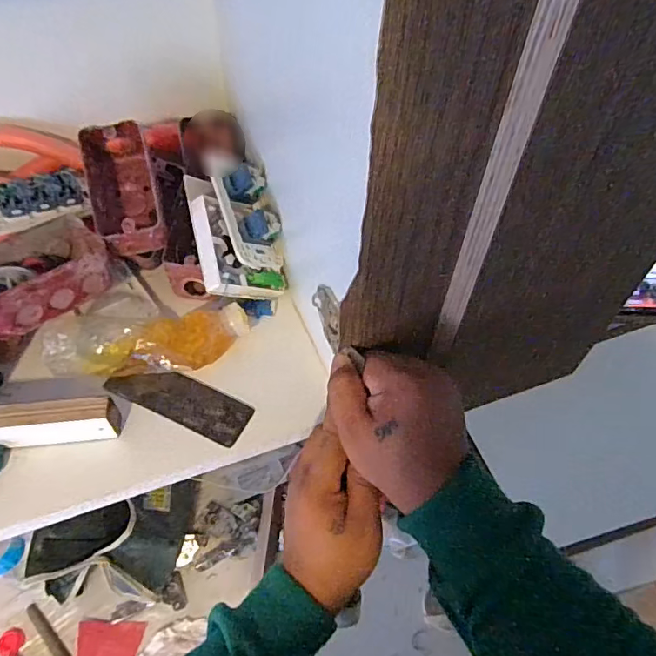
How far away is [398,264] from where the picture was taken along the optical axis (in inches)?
11.65

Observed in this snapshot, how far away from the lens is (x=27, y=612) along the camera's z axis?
0.842m

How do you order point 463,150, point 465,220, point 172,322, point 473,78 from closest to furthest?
point 473,78
point 463,150
point 465,220
point 172,322

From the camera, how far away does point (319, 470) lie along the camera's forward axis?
13.48 inches

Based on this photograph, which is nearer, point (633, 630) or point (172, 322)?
point (633, 630)

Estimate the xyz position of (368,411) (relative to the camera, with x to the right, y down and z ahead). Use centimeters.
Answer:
(2.5, 5.3, 31.2)

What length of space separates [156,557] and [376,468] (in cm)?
72.1

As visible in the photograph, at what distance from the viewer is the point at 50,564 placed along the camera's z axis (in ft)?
2.516

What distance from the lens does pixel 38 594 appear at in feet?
2.833

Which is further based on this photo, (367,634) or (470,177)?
(367,634)

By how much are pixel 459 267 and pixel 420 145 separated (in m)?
0.094

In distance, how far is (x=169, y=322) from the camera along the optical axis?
472mm

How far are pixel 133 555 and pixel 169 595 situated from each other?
0.356ft

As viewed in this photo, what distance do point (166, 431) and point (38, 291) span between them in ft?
0.498

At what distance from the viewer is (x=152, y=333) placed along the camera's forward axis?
46.0cm

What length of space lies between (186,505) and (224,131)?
690 millimetres

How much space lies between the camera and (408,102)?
0.219 meters

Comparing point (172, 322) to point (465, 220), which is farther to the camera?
point (172, 322)

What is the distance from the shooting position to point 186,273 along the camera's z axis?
0.469m

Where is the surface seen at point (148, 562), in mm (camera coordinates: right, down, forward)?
(-318, 415, 848)

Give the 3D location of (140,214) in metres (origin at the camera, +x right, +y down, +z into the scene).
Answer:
(-0.182, -0.109, 0.482)

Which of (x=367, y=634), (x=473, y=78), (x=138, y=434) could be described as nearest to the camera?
(x=473, y=78)

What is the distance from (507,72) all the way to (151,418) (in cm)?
35.4
